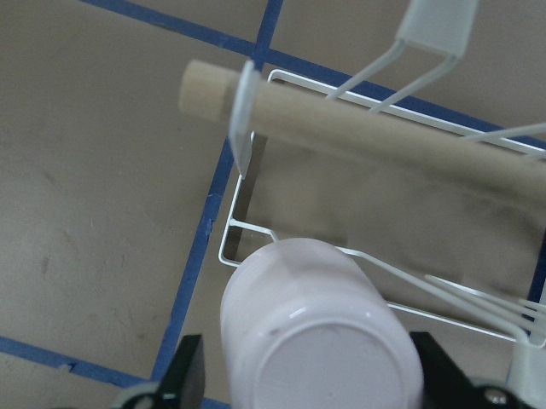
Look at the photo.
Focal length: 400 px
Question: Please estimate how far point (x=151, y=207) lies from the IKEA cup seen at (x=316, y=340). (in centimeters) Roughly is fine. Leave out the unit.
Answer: 18

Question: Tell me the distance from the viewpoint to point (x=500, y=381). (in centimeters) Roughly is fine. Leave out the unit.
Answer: 28

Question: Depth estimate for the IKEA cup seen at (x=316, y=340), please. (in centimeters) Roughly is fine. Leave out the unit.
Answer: 11

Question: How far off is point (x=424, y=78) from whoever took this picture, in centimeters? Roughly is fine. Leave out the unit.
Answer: 28

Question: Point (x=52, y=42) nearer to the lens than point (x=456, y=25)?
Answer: nope

